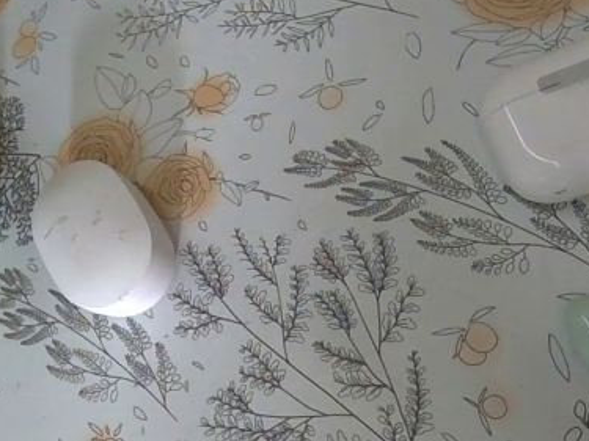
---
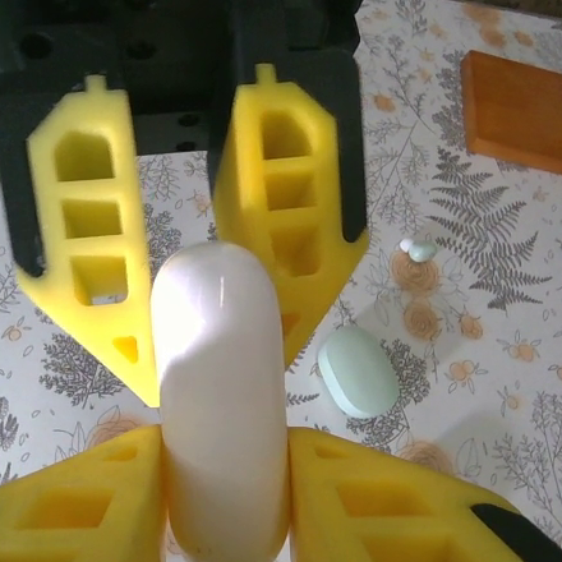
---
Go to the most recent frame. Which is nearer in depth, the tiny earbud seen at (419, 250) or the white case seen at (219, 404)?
the white case
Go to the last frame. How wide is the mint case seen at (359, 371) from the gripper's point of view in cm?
4.4 centimeters
